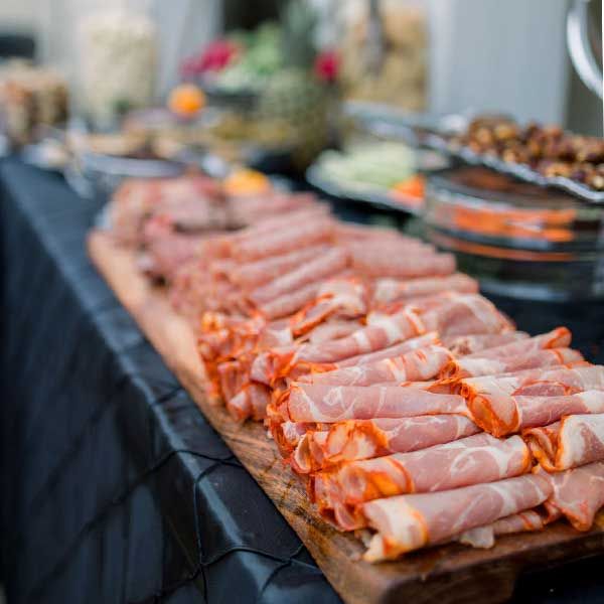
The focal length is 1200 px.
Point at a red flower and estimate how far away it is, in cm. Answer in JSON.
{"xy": [209, 58], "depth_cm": 241.5}
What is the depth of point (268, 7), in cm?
327.0
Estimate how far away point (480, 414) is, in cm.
103.1
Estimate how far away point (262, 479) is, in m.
1.067
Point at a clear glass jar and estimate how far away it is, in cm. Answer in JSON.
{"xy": [117, 62], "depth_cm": 216.6}
